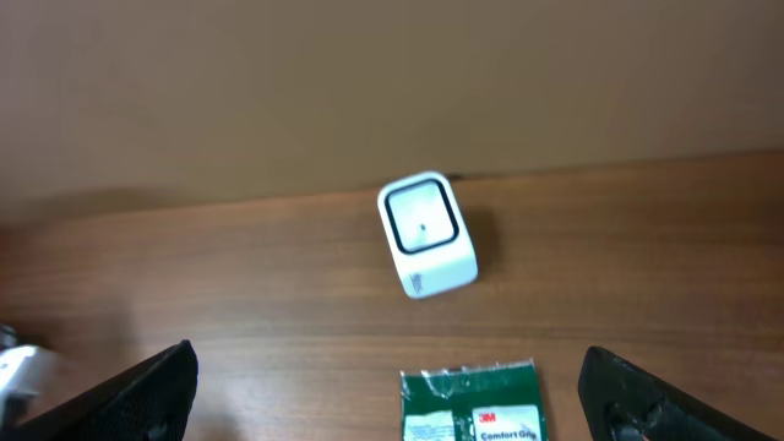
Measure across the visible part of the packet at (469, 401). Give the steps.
Physical size ≈ 13.6 cm
Edge pixels: (402, 403), (541, 400)
Apparent size = sqrt((541 - 402)^2 + (403 - 400)^2) = 139 px
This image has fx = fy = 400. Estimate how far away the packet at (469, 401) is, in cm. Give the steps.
Distance = focal length * physical size / apparent size = 400 * 13.6 / 139 = 39.1 cm
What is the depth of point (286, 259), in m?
0.561
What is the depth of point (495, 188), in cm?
54.9
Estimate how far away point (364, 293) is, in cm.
50.0
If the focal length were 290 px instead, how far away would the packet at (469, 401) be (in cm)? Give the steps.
Distance = focal length * physical size / apparent size = 290 * 13.6 / 139 = 28.4 cm
